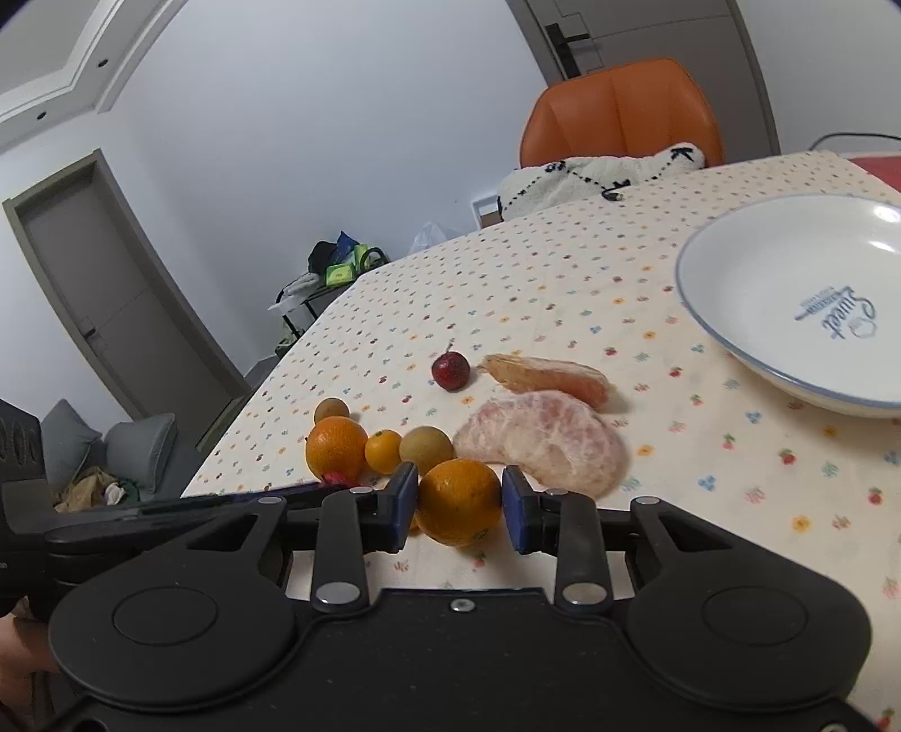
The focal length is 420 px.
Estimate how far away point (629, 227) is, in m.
0.367
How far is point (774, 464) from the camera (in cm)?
13.5
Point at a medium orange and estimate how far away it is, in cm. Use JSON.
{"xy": [459, 501], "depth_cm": 12.9}
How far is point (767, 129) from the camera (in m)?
1.156
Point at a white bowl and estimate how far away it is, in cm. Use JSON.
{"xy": [749, 271], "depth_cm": 21.3}
